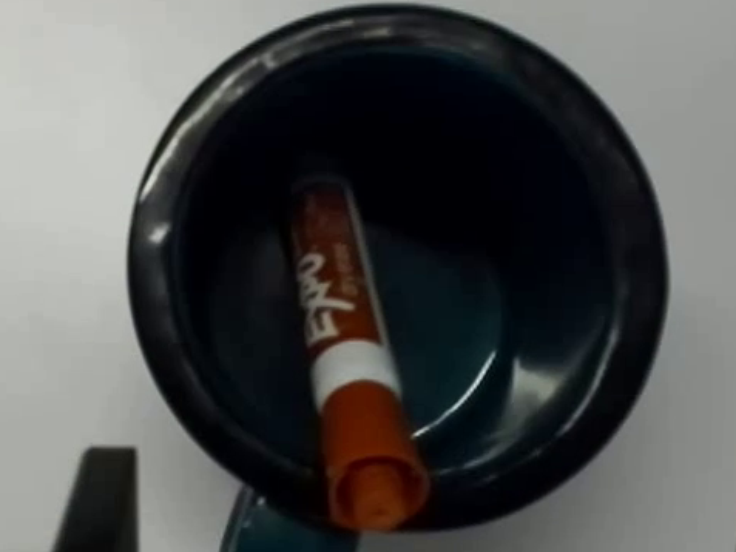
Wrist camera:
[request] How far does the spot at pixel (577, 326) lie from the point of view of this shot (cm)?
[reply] 24.3 cm
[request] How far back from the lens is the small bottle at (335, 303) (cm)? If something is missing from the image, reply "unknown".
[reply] unknown
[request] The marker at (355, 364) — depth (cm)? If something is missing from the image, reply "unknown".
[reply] 21.8 cm
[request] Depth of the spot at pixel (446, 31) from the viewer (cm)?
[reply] 22.7 cm
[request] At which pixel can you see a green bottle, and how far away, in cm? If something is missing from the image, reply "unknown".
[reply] unknown
